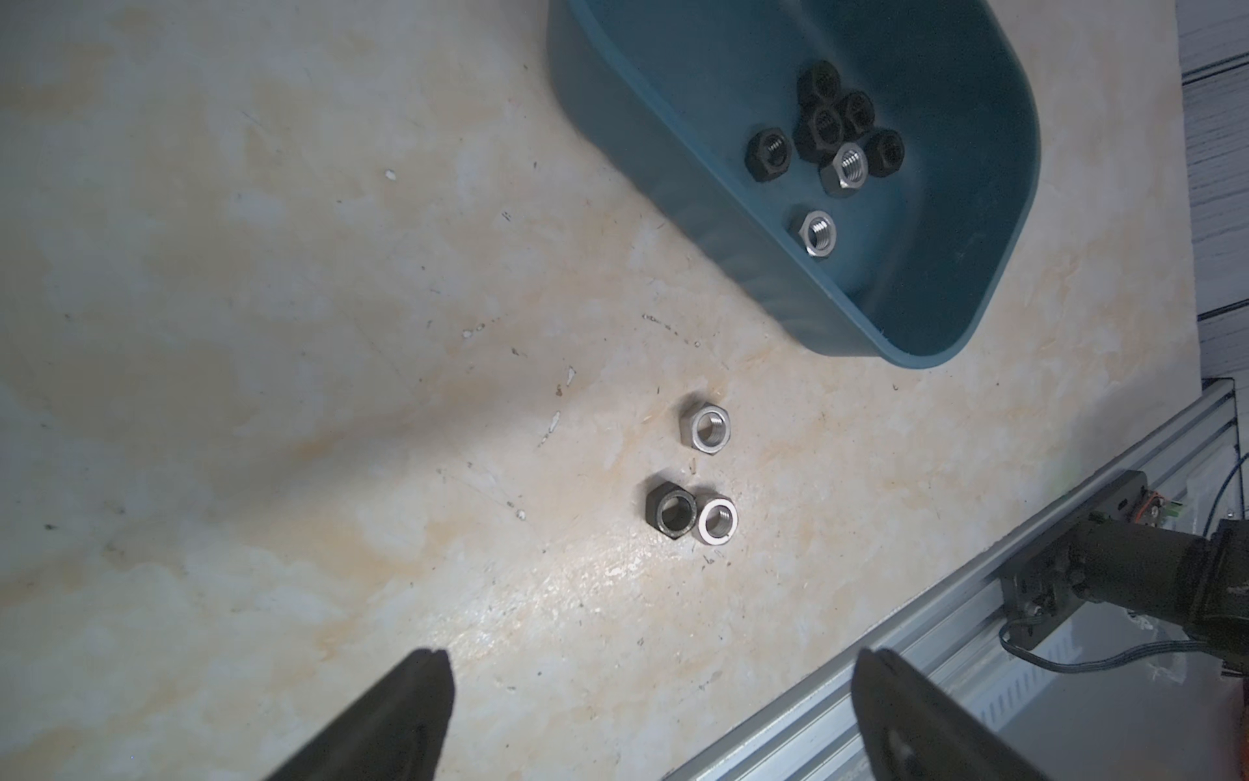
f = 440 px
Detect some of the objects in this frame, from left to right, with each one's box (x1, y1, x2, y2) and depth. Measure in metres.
blue plastic bin: [548, 0, 1040, 368], 0.266 m
black hex nut: [646, 482, 698, 540], 0.227 m
black hex nut: [745, 128, 792, 182], 0.236 m
black hex nut: [794, 105, 844, 164], 0.246 m
black hex nut: [797, 61, 841, 109], 0.242 m
black hex nut: [836, 90, 876, 141], 0.248 m
black hex nut: [863, 129, 906, 178], 0.264 m

